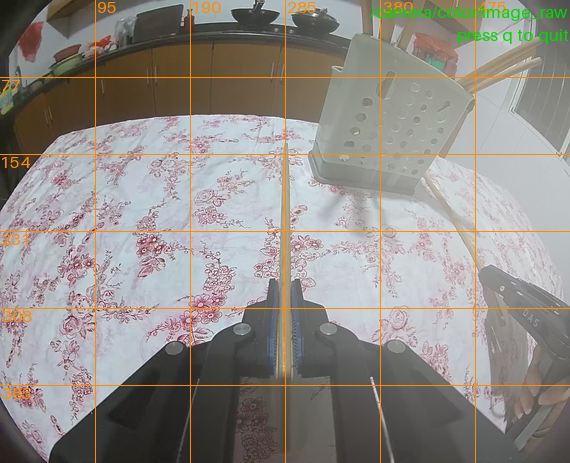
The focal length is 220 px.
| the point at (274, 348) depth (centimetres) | 6.8 |
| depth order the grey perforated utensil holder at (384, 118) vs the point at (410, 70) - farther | grey perforated utensil holder at (384, 118) |
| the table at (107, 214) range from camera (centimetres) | 14.3 |
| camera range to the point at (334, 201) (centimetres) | 19.5 |
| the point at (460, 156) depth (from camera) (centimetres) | 133.9 |
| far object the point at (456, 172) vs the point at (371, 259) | point at (456, 172) |
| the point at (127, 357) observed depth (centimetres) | 8.6 |
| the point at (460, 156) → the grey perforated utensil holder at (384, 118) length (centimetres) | 191.4 |
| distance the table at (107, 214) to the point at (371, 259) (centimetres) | 22.1 |
